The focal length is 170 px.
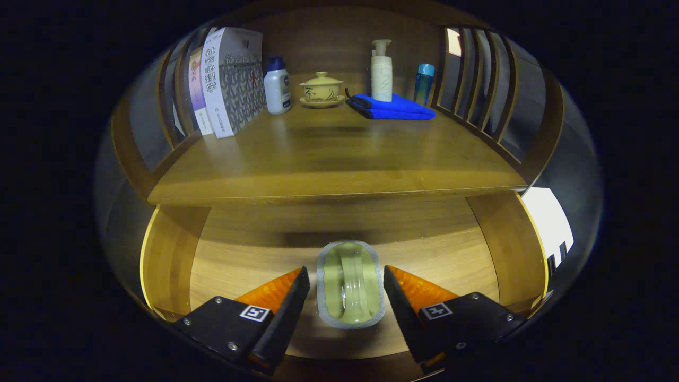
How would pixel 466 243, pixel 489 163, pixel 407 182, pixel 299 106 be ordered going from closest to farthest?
pixel 407 182 → pixel 489 163 → pixel 466 243 → pixel 299 106

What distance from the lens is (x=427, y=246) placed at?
222mm

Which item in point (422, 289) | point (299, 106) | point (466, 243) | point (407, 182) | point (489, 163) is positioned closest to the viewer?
point (422, 289)

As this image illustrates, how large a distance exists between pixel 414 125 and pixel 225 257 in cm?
36.7

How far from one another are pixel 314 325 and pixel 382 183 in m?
0.196

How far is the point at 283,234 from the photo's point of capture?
0.753ft

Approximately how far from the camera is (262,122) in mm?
235

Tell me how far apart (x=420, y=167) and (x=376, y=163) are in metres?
0.045

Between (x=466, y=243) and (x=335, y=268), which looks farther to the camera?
(x=466, y=243)

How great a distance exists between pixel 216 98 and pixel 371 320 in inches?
14.24

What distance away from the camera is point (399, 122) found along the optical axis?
23.9cm

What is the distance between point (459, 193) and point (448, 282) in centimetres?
15.2

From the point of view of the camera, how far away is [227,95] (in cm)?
16.0

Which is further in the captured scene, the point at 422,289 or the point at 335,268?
the point at 335,268

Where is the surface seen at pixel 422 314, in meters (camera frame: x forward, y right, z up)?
(0.062, 0.040, -0.068)

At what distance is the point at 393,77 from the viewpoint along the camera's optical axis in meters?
0.312

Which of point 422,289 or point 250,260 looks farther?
point 250,260

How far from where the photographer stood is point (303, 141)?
18.5cm

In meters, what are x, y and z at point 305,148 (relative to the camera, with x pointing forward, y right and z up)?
(0.175, -0.040, 0.061)

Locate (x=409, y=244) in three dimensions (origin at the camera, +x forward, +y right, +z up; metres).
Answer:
(0.224, 0.093, -0.075)

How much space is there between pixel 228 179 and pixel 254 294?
0.388 feet

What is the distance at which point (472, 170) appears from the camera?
161 mm

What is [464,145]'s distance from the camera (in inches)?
8.18
